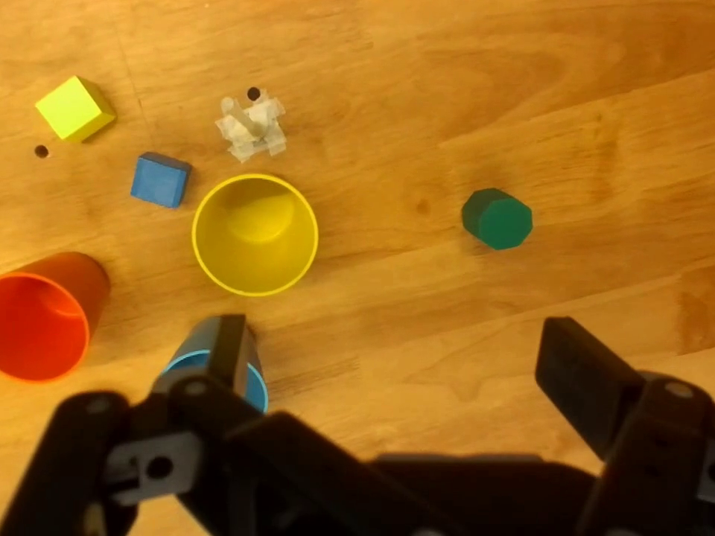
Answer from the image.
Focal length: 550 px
viewer distance to the small blue block located at (161,173): 0.377 m
nearer item, the yellow block located at (75,110) vs the orange cup located at (39,304): the yellow block
distance camera to the yellow cup located at (254,220): 0.418 m
distance from the yellow cup located at (254,220) to the small blue block located at (161,173): 0.079 m
estimated width of the small blue block located at (161,173): 0.035 m
